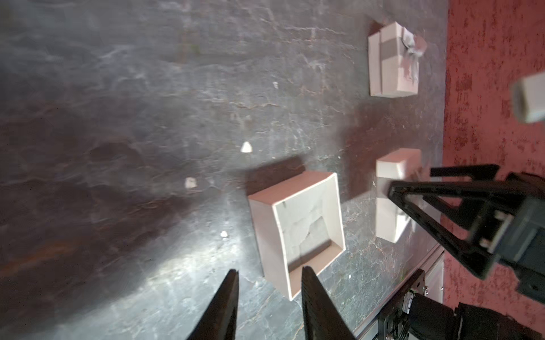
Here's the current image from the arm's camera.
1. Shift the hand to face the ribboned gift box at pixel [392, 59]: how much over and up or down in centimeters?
right: 15.1 cm / up: 9.5 cm
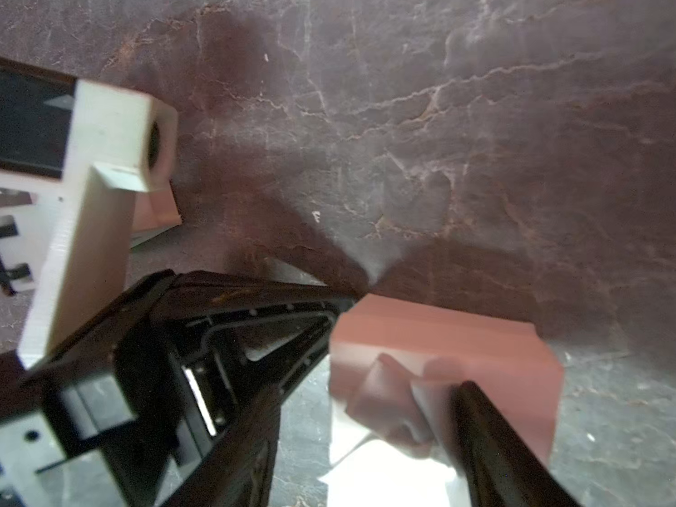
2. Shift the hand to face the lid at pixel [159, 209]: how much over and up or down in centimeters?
left: 11.9 cm / up: 1.9 cm
